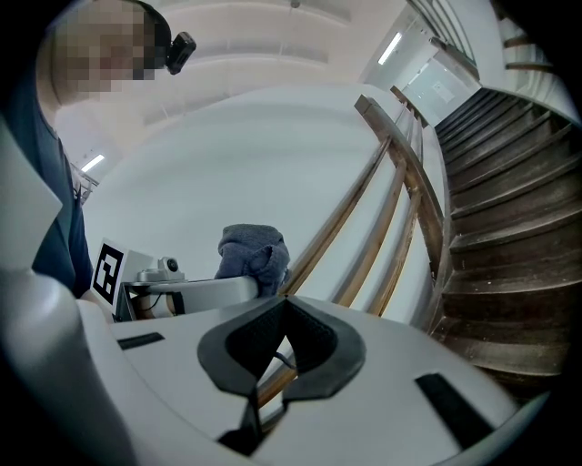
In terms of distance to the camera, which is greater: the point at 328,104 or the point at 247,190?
the point at 328,104
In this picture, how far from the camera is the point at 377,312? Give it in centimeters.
44 centimetres
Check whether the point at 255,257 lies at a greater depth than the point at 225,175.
no
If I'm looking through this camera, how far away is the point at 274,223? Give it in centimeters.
50 centimetres
